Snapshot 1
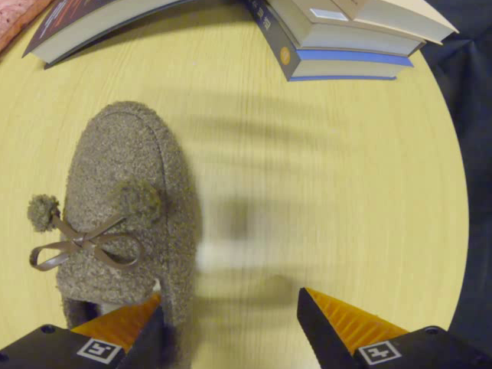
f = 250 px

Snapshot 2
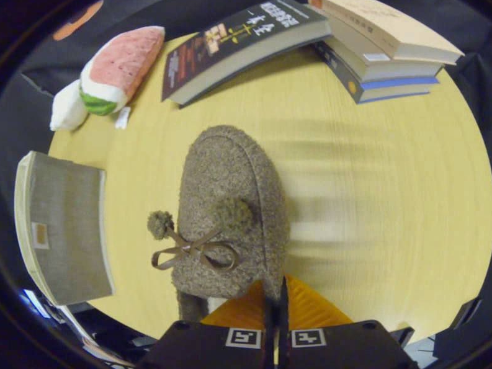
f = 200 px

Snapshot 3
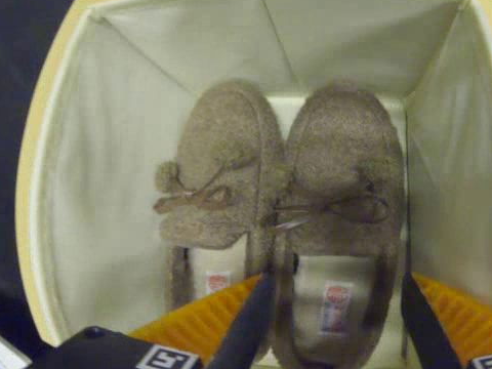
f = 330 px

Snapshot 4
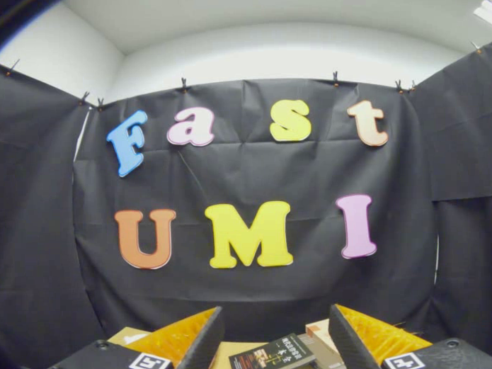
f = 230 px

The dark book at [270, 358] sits 50.0 cm from the camera.
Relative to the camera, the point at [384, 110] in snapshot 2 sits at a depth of 21.6 cm.
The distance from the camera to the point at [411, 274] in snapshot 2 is 16.0 cm.
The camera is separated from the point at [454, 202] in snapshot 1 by 22.7 cm.
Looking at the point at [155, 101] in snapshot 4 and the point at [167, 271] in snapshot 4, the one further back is the point at [155, 101] in snapshot 4.
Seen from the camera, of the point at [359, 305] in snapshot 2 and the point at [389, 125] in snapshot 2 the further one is the point at [389, 125] in snapshot 2.
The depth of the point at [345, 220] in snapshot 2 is 20.2 cm.
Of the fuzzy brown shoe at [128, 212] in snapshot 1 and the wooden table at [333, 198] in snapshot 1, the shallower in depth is the fuzzy brown shoe.
